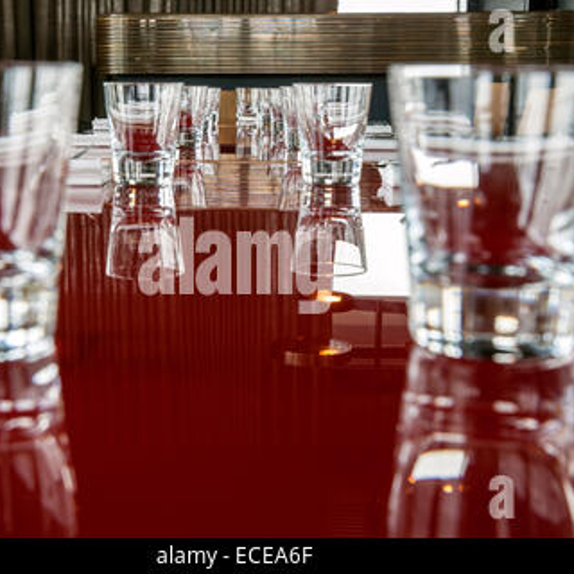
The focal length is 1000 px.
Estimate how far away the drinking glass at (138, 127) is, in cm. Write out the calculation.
Edge pixels: (143, 82), (143, 184)
Real size ≈ 10.2 cm
Size in pixels = 184 - 82 = 102 px
Distance = focal length · real size / size in pixels = 1000 · 10.2 / 102 = 100.0 cm
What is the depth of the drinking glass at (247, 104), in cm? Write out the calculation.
Edge pixels: (248, 87), (248, 121)
Real size ≈ 8.1 cm
Size in pixels = 121 - 87 = 34 px
Distance = focal length · real size / size in pixels = 1000 · 8.1 / 34 = 238.2 cm
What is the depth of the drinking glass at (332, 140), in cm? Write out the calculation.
Edge pixels: (330, 82), (330, 185)
Real size ≈ 10.4 cm
Size in pixels = 185 - 82 = 103 px
Distance = focal length · real size / size in pixels = 1000 · 10.4 / 103 = 101.0 cm
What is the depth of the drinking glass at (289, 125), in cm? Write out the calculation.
Edge pixels: (286, 85), (293, 164)
Real size ≈ 11.6 cm
Size in pixels = √((293 - 286)² + (164 - 85)²) = 79 px
Distance = focal length · real size / size in pixels = 1000 · 11.6 / 79 = 146.8 cm
